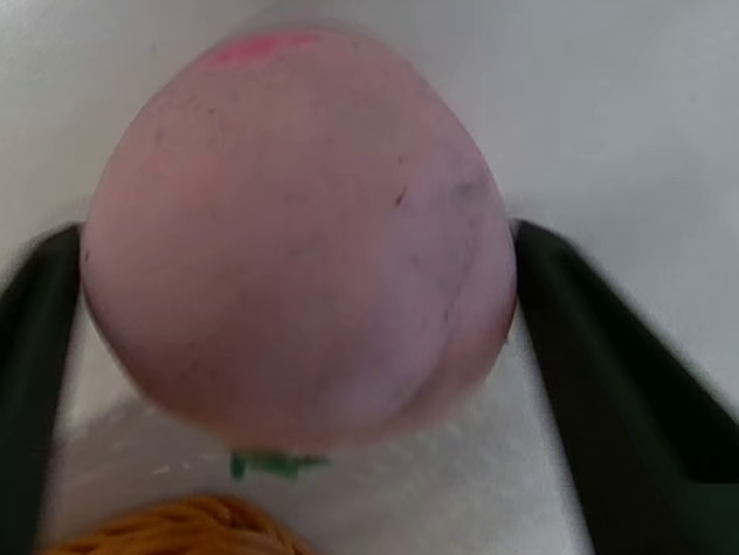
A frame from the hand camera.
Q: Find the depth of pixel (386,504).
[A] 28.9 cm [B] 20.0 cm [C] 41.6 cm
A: B
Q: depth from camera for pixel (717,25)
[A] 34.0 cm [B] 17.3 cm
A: B
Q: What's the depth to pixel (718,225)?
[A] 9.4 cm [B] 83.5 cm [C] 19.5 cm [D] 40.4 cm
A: C
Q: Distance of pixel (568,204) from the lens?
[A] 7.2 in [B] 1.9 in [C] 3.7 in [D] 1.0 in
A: A
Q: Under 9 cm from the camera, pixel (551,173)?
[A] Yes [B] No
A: B
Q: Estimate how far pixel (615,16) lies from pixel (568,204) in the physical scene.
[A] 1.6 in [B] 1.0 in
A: A
